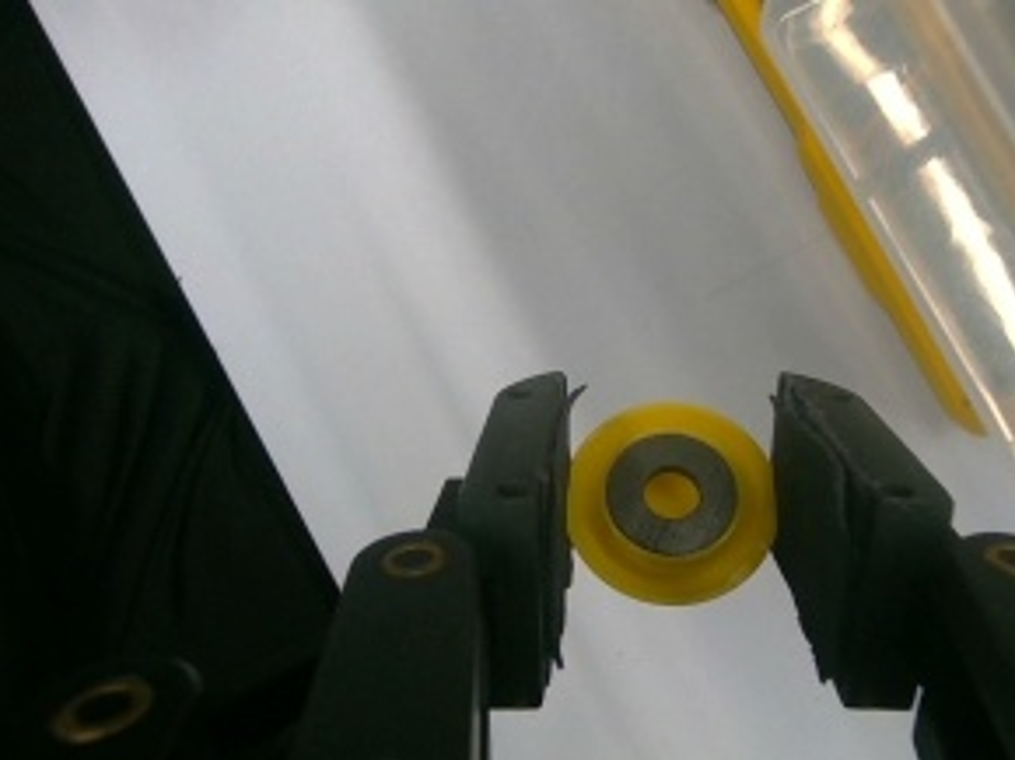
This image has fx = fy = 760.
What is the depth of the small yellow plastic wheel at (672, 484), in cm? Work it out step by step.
Physical span ≈ 2.3 cm
Edges: (672, 404), (672, 604)
Span in pixels = 604 - 404 = 200 px
Depth = focal length * physical span / span in pixels = 760 * 2.3 / 200 = 8.7 cm
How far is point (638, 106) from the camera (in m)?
0.362
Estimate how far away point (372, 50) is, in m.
0.357
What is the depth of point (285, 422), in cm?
34.6
